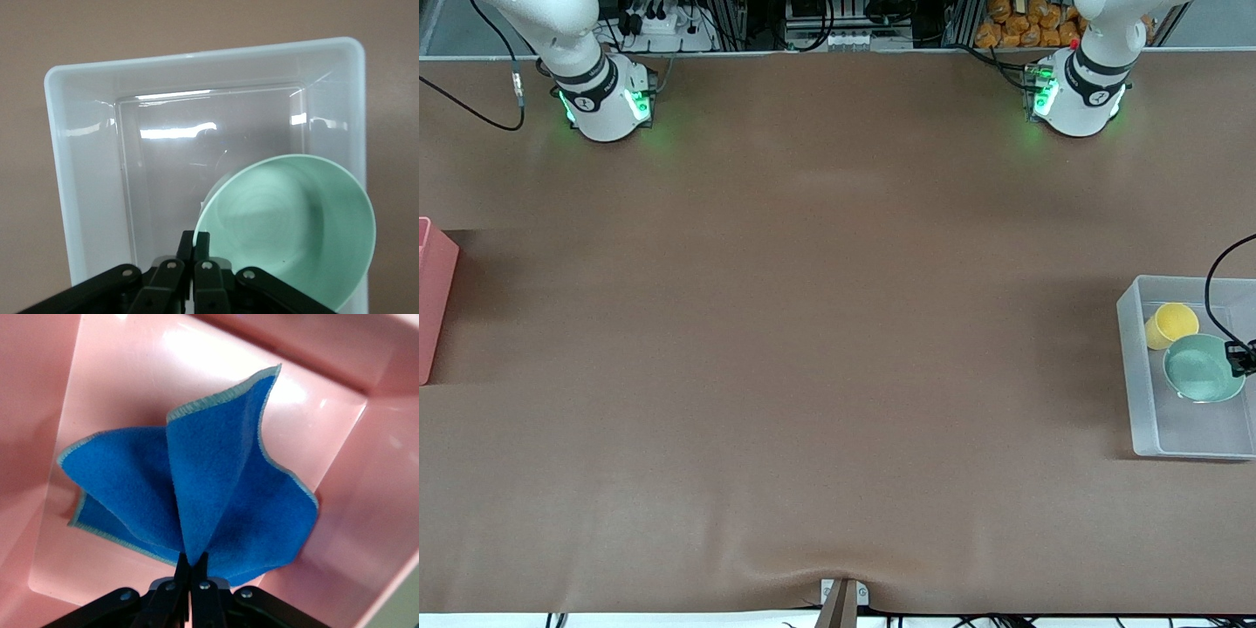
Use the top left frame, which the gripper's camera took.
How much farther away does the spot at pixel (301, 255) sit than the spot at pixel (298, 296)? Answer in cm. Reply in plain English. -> Estimated 11.3 cm.
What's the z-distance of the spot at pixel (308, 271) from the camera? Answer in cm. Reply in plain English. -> I'd estimate 19.9 cm.
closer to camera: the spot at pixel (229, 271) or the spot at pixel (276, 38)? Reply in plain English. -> The spot at pixel (229, 271) is closer.
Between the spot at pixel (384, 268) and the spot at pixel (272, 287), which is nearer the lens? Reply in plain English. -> The nearer one is the spot at pixel (272, 287).
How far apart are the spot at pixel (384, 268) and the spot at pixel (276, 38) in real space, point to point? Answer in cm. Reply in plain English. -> Estimated: 29.2 cm.
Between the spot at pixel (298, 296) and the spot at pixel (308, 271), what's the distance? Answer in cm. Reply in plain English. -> roughly 11.7 cm
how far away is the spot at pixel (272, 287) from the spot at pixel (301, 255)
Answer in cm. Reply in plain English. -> Just about 12.3 cm.
